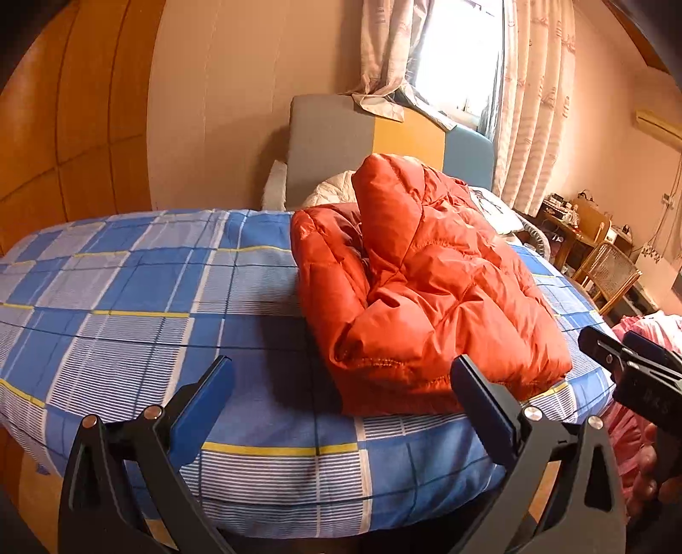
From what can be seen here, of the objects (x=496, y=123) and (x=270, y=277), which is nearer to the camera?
(x=270, y=277)

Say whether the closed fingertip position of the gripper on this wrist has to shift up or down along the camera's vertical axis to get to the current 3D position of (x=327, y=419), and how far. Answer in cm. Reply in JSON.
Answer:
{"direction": "down", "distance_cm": 9.0}

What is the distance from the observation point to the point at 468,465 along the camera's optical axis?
0.19 metres

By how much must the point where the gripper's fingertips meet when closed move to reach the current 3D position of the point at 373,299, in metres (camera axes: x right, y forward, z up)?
(0.025, 0.068, 0.025)

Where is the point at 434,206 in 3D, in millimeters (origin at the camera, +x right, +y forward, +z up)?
(109, 283, 92)

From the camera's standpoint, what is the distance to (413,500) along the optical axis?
0.17 m

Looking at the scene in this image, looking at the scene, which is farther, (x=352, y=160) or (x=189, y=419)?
(x=352, y=160)

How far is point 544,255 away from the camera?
999 millimetres

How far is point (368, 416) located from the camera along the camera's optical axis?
0.764 feet

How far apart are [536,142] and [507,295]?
1.82 metres

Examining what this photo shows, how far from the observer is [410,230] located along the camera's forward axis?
24.3cm

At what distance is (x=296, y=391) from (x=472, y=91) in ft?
6.40

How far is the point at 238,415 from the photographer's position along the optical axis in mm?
213

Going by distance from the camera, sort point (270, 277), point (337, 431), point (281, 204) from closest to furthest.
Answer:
point (337, 431) → point (270, 277) → point (281, 204)

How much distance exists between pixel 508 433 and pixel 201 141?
68.39 inches

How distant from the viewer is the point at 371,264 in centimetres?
25.0

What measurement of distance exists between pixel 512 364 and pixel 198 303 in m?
0.37

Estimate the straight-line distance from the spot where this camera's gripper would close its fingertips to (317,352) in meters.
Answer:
0.17

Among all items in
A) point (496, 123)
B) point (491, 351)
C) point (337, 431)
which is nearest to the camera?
point (491, 351)

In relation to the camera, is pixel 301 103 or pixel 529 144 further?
pixel 529 144

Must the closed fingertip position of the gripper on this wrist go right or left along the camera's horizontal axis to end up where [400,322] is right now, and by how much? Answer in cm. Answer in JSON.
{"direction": "right", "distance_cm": 3.9}

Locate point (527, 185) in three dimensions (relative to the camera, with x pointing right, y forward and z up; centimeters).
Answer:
(131.0, 141.1, 71.0)

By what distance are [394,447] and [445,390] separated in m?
0.09

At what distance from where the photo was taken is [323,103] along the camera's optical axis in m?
1.01

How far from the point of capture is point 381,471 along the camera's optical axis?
192 mm

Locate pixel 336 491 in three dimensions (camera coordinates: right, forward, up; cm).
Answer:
(-0.3, 17.4, -17.4)

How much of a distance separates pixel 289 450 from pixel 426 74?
1.81 metres
